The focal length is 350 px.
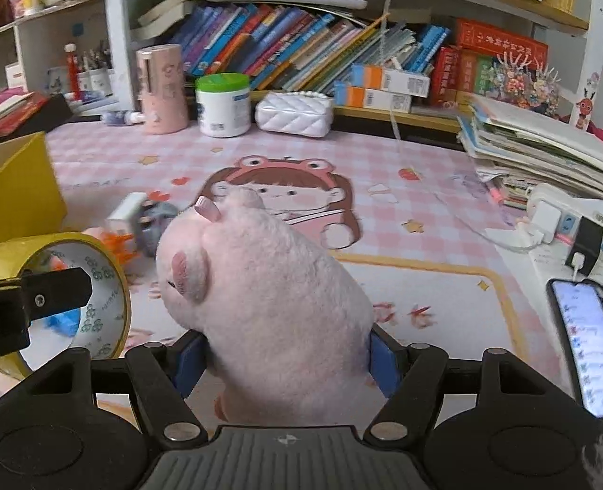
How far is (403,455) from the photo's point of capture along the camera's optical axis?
50 mm

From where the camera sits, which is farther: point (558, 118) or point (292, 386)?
point (558, 118)

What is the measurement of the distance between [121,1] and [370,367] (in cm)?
77.4

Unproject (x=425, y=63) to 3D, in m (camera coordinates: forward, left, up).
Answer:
(0.619, -0.257, 0.368)

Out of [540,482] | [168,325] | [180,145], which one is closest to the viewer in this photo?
[540,482]

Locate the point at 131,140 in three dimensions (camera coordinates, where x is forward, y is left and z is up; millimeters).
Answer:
(593, 322, 200)

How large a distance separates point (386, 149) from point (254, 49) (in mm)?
351

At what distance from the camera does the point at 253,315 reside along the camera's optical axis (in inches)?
4.35

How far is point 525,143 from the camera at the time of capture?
1.384 ft

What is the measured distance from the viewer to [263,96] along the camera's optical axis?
64.0cm

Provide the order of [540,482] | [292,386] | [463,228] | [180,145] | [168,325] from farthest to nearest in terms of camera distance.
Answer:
1. [180,145]
2. [463,228]
3. [168,325]
4. [292,386]
5. [540,482]

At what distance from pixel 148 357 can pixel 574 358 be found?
1.115 ft

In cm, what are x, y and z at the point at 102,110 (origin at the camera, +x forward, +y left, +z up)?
(76.2, 51.3, 35.2)

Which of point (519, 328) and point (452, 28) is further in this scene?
point (452, 28)

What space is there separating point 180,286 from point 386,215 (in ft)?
1.171

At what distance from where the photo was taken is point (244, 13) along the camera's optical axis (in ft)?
2.000

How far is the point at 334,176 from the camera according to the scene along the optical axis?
0.506 metres

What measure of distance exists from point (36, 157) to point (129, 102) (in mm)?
404

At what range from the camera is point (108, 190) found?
45.6 cm

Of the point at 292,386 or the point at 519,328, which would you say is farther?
the point at 519,328

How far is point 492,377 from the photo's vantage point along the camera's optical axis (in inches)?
2.86

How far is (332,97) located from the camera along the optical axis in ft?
2.202

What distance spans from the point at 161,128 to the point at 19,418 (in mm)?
653
